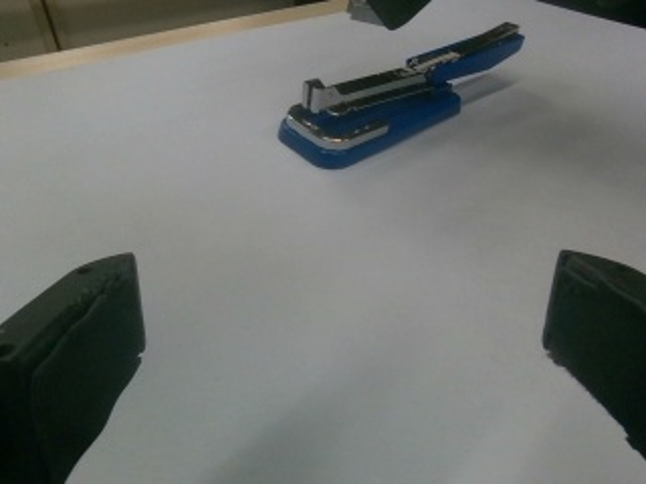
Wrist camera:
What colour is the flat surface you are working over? The surface is white.
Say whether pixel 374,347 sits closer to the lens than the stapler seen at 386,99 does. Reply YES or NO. YES
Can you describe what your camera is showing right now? I see a blue stapler with metal parts lying on a white surface. My dark gripper fingers are visible at the left and right edges, with nothing held between them. Another dark object pokes in at the top, and there is a light wooden edge at the upper left.
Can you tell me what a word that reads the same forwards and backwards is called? It is called a palindrome.
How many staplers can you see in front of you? Just one.
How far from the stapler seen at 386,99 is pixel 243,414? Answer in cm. 21.0
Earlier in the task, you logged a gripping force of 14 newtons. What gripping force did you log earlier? I logged a gripping force of 14 newtons.
